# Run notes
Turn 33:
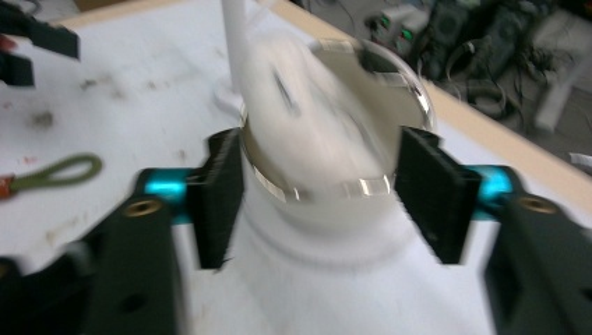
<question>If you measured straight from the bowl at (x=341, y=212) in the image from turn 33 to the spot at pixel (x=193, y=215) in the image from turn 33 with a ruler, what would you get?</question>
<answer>about 0.116 metres</answer>
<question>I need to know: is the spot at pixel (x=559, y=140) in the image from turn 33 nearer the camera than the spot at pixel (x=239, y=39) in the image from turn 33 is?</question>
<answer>no</answer>
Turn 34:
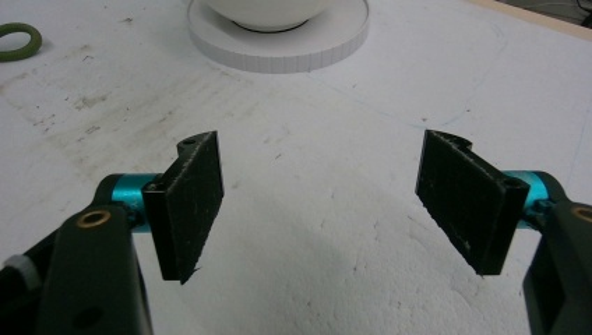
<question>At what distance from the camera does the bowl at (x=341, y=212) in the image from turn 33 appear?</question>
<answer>about 0.181 metres</answer>
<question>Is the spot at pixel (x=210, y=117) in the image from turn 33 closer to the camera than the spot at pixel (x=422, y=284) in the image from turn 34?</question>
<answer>no</answer>
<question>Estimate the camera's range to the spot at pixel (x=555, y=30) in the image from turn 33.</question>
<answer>about 1.682 metres</answer>
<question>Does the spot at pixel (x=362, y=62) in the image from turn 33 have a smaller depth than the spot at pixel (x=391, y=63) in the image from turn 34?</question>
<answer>yes</answer>
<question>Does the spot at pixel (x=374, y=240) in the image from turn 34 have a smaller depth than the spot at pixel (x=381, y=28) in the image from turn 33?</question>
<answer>yes</answer>
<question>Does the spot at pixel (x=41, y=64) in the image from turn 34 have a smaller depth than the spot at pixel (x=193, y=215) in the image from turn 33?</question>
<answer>no</answer>
